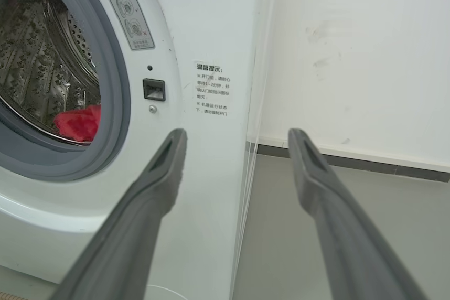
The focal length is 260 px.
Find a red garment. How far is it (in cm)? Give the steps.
Location: (77, 122)
Endpoints: (76, 109), (83, 141)
Size in the image = √((83 − 76)² + (141 − 109)²) = 33 px
True size ≈ 6.0 cm
Depth = focal length × true size / size in the image = 260 × 6.0 / 33 = 47.3 cm
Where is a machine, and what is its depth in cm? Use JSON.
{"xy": [98, 32], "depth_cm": 24.4}
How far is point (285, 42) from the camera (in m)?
0.78
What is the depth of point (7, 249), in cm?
47.8
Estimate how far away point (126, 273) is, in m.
0.06
